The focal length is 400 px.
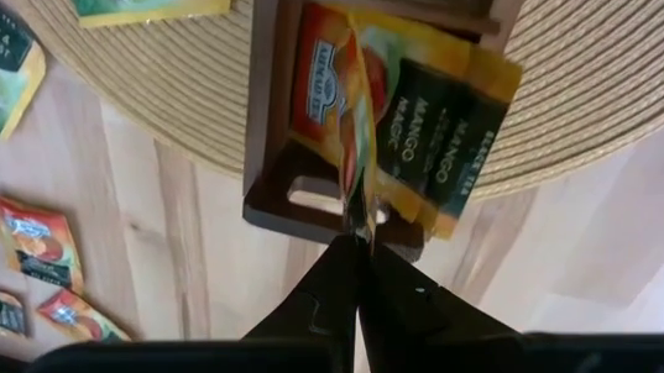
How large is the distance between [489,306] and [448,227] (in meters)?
0.126

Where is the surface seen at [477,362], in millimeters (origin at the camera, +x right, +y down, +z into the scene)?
(16, 20, 45)

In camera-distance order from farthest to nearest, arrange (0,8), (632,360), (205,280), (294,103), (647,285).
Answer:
(205,280) → (647,285) → (0,8) → (294,103) → (632,360)

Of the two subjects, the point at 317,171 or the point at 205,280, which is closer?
the point at 317,171

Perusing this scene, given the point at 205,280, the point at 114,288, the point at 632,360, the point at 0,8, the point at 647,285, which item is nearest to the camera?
the point at 632,360

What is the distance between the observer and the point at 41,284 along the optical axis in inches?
12.16

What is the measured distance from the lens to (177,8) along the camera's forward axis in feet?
0.579

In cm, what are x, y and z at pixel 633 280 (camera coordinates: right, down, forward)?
(16.1, 5.0, 21.5)

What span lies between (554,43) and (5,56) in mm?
263

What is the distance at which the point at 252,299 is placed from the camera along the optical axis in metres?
0.275

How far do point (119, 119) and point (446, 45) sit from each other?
0.179 metres

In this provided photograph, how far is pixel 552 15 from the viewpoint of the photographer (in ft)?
0.516

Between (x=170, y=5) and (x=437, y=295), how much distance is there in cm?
17.0

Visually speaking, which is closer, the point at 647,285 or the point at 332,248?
the point at 332,248

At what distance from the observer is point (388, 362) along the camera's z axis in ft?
0.260

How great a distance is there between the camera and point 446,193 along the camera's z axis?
0.453 ft

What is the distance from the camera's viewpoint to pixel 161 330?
31.3 centimetres

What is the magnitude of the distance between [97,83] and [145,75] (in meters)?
0.029

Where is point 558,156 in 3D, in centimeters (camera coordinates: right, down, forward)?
(10.3, -1.4, 18.5)

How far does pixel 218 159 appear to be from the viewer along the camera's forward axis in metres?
0.219

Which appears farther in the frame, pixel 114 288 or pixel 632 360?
pixel 114 288

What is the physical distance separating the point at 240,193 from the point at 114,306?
16.8 centimetres

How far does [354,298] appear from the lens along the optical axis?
73mm
